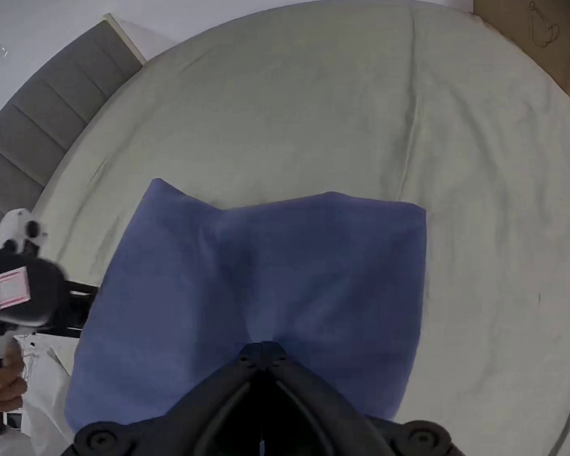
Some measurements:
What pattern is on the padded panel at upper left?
Parallel seam lines

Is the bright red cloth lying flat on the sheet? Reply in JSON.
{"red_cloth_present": false, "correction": "The cloth on the sheet is blue, not red."}

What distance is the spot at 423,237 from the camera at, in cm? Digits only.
13

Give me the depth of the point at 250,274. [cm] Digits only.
15

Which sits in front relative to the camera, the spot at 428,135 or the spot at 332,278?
spot at 332,278

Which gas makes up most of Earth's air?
Nitrogen

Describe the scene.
A piece of cloth lies on a pale sheet, with a black gripper reaching in from the bottom edge. Another black device is at the left, near a partly visible hand. A padded panel and a pale wall are in the background, with a brown cardboard-like object in the top right corner.

